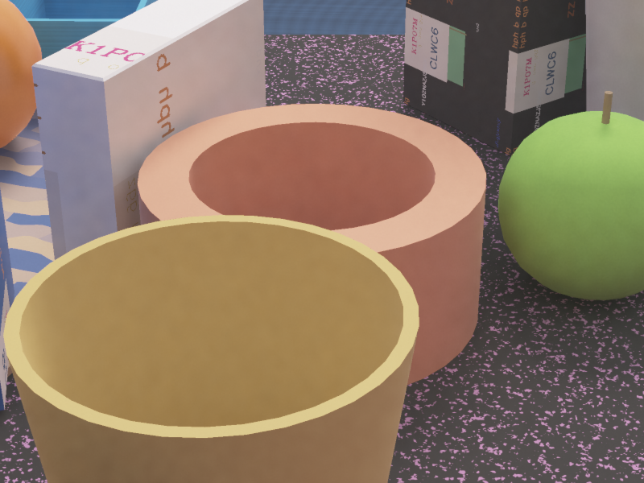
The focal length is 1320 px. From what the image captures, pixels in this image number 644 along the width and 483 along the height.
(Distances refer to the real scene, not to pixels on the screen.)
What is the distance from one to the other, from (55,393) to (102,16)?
43.1 cm

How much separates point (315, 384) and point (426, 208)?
0.101 m

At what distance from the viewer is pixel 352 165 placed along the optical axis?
17.57 inches

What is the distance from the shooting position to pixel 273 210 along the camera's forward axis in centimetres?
45.4

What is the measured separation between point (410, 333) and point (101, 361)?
0.249 ft

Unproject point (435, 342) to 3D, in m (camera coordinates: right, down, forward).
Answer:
(0.034, 0.030, 0.392)

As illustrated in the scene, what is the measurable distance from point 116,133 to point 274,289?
131 millimetres

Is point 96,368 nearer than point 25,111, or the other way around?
point 96,368

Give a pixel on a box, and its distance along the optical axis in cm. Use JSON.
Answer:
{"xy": [138, 104], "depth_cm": 41.5}

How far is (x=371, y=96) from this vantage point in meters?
0.583

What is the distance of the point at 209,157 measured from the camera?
0.426 m

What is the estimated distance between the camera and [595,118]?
41.7 centimetres

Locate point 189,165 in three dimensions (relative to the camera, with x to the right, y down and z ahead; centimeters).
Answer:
(-4.1, -2.4, 41.3)

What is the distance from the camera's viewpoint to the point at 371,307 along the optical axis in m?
0.280

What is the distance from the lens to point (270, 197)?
0.451 m

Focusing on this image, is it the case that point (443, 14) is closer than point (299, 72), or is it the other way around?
point (443, 14)

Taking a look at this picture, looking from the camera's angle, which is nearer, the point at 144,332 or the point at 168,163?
the point at 144,332

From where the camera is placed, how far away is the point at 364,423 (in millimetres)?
241
